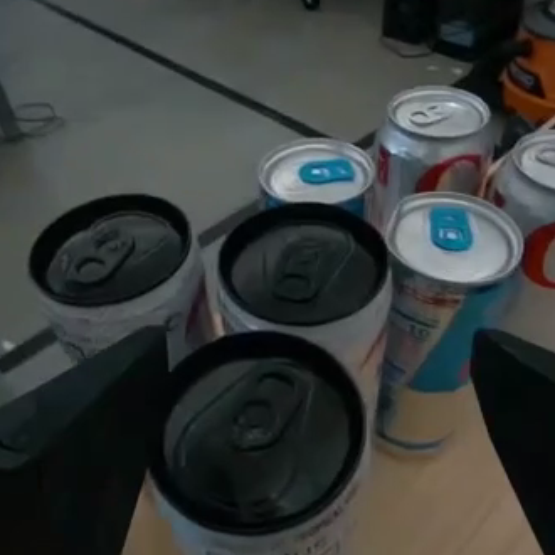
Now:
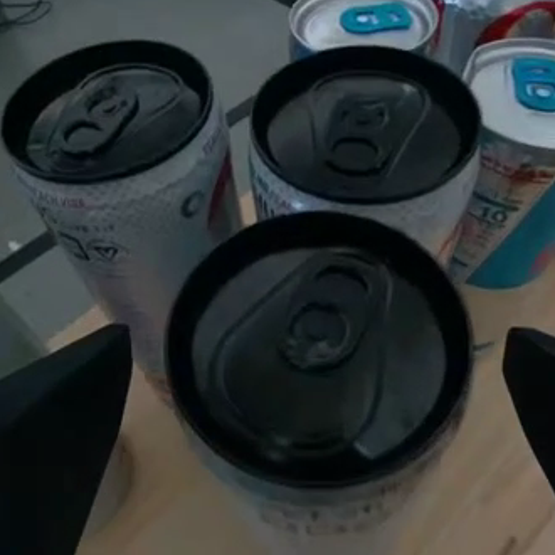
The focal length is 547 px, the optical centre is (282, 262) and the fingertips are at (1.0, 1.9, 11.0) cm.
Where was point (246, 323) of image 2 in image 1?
[204, 414]
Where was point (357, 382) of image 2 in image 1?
[281, 459]
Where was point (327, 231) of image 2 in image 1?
[269, 346]
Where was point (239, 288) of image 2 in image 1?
[202, 388]
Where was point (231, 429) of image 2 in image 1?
[188, 494]
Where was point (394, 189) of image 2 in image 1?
[321, 314]
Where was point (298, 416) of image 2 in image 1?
[235, 483]
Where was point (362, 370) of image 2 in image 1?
[285, 450]
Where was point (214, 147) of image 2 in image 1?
[191, 278]
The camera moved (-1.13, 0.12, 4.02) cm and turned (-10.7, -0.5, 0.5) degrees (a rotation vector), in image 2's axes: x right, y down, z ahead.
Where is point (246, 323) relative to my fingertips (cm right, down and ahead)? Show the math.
In image 1: (204, 414)
Lens distortion: small
Corrected for the turn = (204, 414) rotated by (10.7, 0.5, -0.5) degrees = (212, 309)
Shift in x = 212 - 246 = -34 px
Pixels from centre = 212 - 282 = -70 px
Depth = (focal length * move right - pixels from centre * move ahead) / shift = (547 * (-1.13) - (-70) * 4.02) / (-34) = (-618.11 - (-281.4)) / (-34) = -336.71 / (-34) = 9.9 cm
Right of the camera = (x - centre x) * depth / focal length = (246 - 282) * 9.9 / 547 = -0.7 cm
Down from the camera = (y - centre y) * depth / focal length = (323 - 262) * 9.9 / 547 = 1.1 cm
Offset = (right, down, depth) - fingertips = (-0.7, 1.1, 9.9) - (1.0, 1.9, 11.0) = (-1.7, -0.8, -1.1) cm
Between the fingers? maybe
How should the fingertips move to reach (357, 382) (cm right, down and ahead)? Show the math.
In image 1: (281, 459)
Lens distortion: small
Corrected for the turn = (281, 459) rotated by (10.7, 0.5, -0.5) degrees = (287, 350)
Shift in x = 287 - 357 = -70 px
Pixels from centre = 287 - 282 = 5 px
Depth = (focal length * move right - pixels from centre * move ahead) / shift = (547 * (-1.13) - 5 * 4.02) / (-70) = (-618.11 - 20.1) / (-70) = -638.21 / (-70) = 9.1 cm
Right of the camera = (x - centre x) * depth / focal length = (357 - 282) * 9.1 / 547 = 1.2 cm
Down from the camera = (y - centre y) * depth / focal length = (382 - 262) * 9.1 / 547 = 2.0 cm
Offset = (right, down, depth) - fingertips = (1.2, 2.0, 9.1) - (1.0, 1.9, 11.0) = (0.2, 0.1, -1.9) cm
Between the fingers? yes
